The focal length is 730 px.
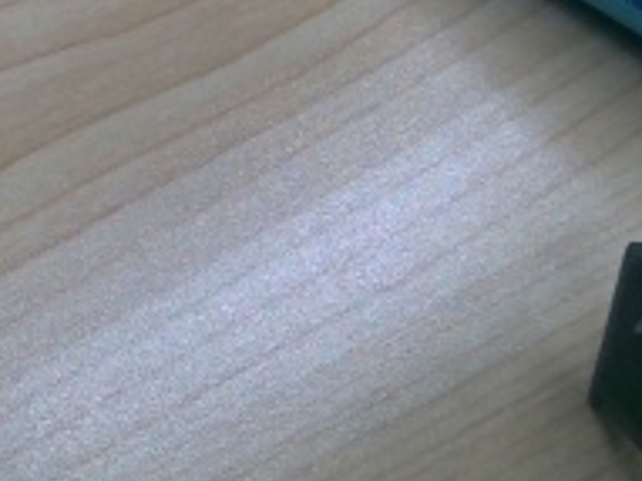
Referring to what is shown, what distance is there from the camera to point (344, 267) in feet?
0.352

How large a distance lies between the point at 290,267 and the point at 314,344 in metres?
0.012

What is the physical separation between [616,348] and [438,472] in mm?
27

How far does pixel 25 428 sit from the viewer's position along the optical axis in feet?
0.293

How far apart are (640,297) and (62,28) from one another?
93 millimetres

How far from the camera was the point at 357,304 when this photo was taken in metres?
0.105

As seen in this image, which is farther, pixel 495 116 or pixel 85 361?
pixel 495 116

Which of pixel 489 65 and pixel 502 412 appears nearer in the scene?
pixel 502 412

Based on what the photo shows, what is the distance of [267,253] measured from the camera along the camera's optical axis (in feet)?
0.348

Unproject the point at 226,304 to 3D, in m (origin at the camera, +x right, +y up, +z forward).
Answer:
(-0.013, -0.009, 0.102)

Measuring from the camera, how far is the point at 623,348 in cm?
8.5

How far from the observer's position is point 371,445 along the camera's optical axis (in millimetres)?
97

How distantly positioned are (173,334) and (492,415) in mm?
44

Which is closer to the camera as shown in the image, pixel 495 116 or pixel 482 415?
pixel 482 415

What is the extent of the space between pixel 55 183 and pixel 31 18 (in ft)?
0.105

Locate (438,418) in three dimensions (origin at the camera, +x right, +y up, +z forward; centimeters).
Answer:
(1.5, -2.4, 10.0)

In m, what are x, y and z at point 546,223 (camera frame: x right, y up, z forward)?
(0.033, 0.002, 0.116)

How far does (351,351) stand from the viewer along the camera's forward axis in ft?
0.335

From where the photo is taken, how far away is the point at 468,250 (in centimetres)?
11.2

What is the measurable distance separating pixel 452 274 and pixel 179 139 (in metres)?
0.045

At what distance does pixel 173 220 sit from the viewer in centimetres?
10.6
